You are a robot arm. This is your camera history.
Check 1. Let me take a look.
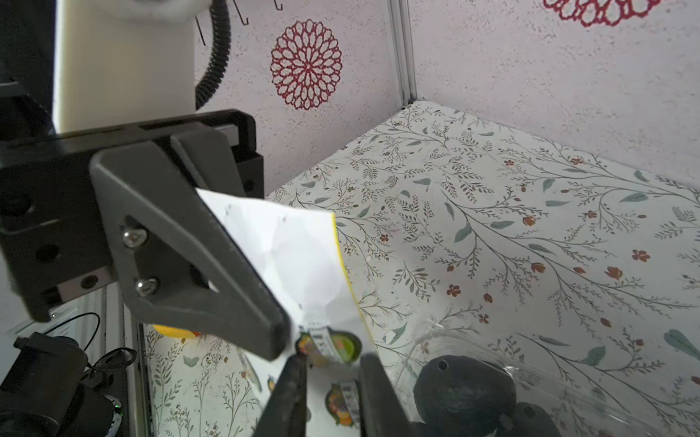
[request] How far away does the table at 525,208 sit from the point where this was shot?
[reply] approx. 0.487 metres
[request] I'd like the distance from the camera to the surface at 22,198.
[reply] approx. 0.085 metres
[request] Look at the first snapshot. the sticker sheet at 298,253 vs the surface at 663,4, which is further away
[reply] the surface at 663,4
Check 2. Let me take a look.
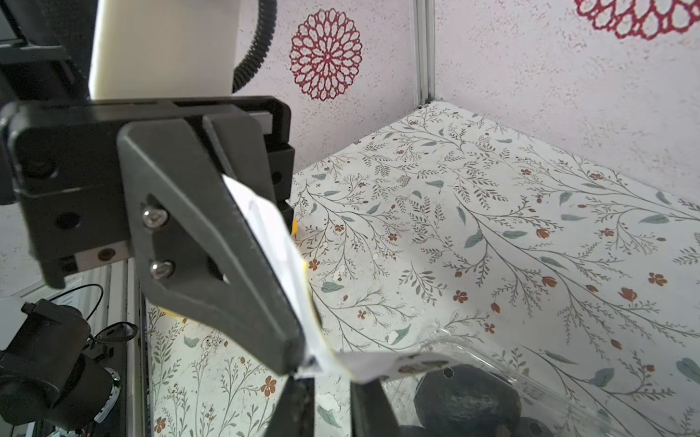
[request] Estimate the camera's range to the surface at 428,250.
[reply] approx. 0.479 metres
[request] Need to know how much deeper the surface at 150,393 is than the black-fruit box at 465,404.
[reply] approx. 0.127 metres
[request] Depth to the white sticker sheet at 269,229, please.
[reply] approx. 0.081 metres
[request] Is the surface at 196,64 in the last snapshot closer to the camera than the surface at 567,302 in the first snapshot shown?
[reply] yes
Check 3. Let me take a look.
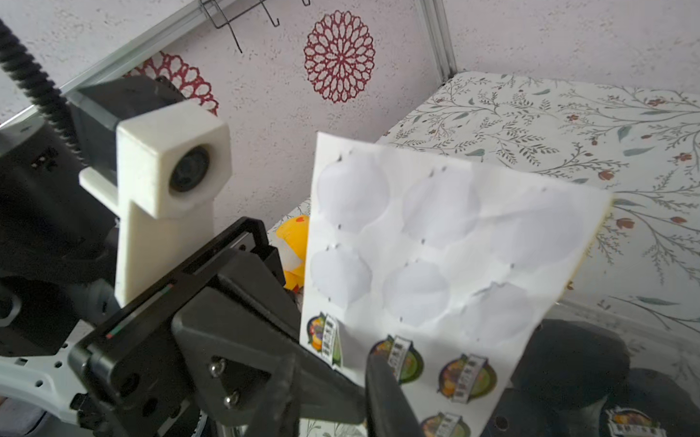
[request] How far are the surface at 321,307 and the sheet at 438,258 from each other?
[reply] approx. 0.047 metres
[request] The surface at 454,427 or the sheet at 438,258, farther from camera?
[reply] the surface at 454,427
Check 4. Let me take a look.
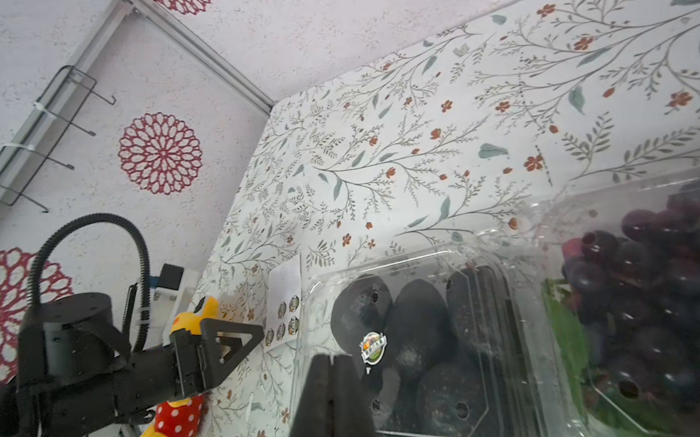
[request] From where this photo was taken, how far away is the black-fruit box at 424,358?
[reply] approx. 0.248 metres
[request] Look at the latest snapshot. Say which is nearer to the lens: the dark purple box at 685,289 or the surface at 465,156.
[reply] the dark purple box at 685,289
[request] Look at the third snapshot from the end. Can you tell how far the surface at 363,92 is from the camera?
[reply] approx. 0.750 metres
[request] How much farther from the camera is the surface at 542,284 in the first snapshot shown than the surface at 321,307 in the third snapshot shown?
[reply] 0.282 metres
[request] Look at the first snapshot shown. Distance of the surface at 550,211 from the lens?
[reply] approx. 0.473 metres
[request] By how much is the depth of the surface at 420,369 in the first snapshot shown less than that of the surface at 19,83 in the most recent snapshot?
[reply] 0.146 metres
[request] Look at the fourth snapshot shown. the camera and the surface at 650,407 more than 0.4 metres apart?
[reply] no
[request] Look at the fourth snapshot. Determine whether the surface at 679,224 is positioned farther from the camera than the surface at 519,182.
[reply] no
